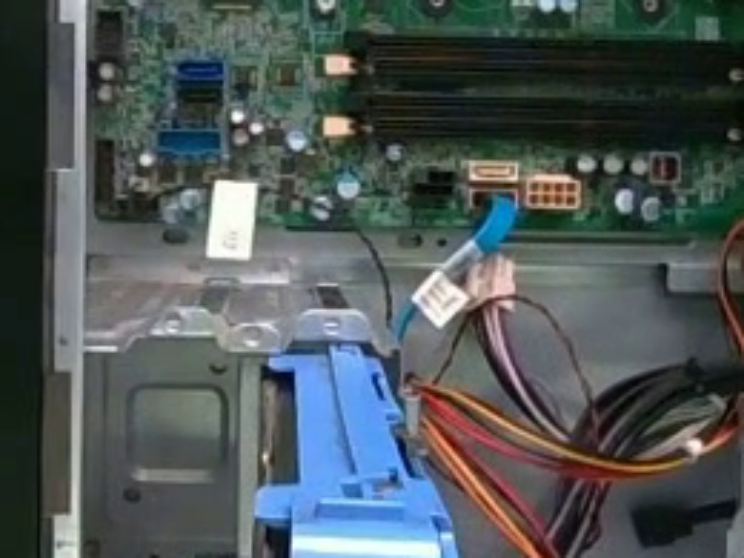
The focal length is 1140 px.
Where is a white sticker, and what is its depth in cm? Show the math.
Location: (233, 196)
Opposite edges: (231, 181), (231, 258)
Size in pixels = 258 - 181 = 77 px
True size ≈ 2.4 cm
Depth = focal length * true size / size in pixels = 1140 * 2.4 / 77 = 35.5 cm
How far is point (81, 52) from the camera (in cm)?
25.0
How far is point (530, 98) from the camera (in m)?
0.394
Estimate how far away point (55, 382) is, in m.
0.248
